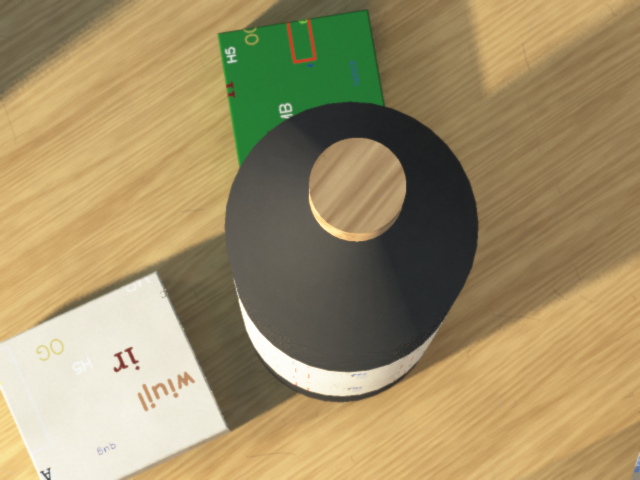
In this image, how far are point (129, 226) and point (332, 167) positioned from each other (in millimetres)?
325

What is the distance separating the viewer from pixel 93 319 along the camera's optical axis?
2.986ft

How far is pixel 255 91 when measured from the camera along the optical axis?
36.44 inches

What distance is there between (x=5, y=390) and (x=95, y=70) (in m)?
0.158

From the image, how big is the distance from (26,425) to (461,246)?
0.282m

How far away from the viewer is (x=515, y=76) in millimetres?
956

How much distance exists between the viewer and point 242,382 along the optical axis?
0.934m

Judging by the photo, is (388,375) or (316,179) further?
(388,375)

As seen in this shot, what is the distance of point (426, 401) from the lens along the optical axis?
93.3 centimetres

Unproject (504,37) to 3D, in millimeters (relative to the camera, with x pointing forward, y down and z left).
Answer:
(959, -95, -86)

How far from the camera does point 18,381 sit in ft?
2.971

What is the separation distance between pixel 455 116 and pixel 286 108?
0.083 meters

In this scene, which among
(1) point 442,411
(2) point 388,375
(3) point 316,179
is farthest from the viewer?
(1) point 442,411

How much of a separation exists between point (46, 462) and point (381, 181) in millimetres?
323

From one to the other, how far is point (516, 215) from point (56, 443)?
0.768ft

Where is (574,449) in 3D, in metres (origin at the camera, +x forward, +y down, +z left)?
(0.930, 0.095, -0.115)

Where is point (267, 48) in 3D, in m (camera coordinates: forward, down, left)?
(0.929, -0.087, 0.024)

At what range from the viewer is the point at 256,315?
72.5 centimetres

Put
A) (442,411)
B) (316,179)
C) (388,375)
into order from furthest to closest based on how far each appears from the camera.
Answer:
(442,411), (388,375), (316,179)

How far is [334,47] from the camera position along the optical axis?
0.929 metres

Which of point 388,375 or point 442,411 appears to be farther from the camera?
point 442,411

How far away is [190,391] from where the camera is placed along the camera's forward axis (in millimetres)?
906
